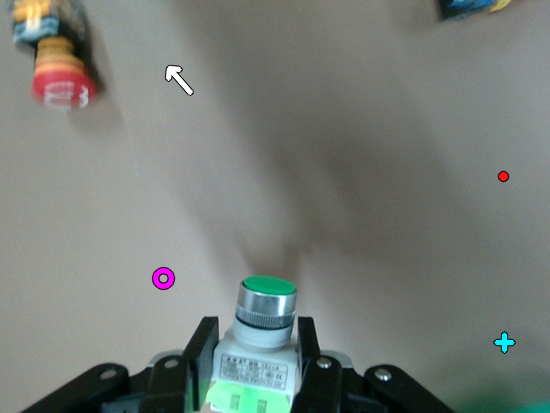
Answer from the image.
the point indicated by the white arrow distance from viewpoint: 9.7 inches.
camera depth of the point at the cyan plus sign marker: 9.5 inches.
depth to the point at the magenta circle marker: 10.0 inches.
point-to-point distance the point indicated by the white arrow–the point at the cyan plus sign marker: 12.5 inches.
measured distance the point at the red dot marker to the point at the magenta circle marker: 10.4 inches.
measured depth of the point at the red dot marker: 9.4 inches.
